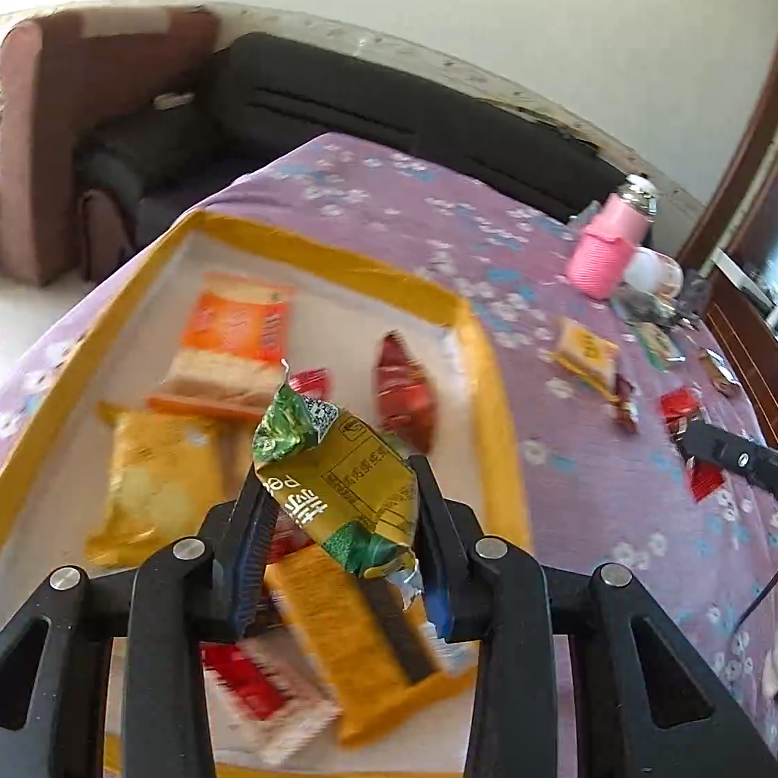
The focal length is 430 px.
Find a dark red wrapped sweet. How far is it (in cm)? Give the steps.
Location: (405, 389)
Endpoints: (374, 396), (435, 391)
Apparent span = √((435 − 374)² + (396 − 391)²) = 61 px
Real span ≈ 3.5 cm
Distance = focal length × real span / apparent span = 430 × 3.5 / 61 = 24.7 cm
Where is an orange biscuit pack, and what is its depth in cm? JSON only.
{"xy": [236, 340], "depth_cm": 22.4}
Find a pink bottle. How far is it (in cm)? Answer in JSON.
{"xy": [609, 250], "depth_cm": 47.2}
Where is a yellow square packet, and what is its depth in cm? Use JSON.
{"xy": [585, 351], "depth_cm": 37.1}
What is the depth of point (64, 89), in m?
0.815
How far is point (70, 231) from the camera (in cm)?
118.1
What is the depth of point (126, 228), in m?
1.142
